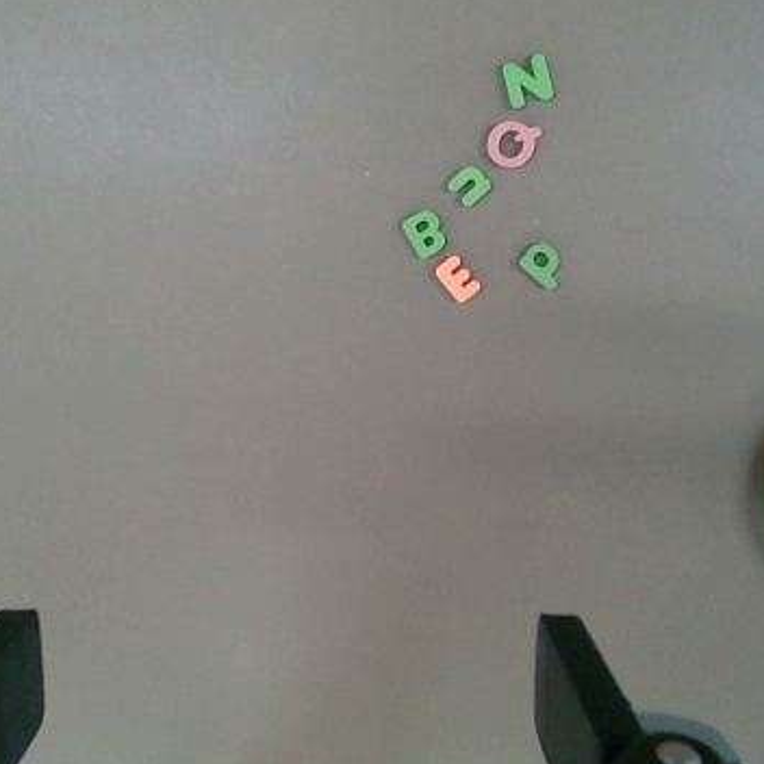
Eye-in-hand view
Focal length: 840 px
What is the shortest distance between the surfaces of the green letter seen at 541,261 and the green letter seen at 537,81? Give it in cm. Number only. 9.5
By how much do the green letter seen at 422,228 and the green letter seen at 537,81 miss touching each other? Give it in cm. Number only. 9.2
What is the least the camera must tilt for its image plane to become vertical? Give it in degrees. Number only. 77
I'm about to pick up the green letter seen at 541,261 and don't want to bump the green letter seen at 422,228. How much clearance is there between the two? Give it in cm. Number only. 5.5
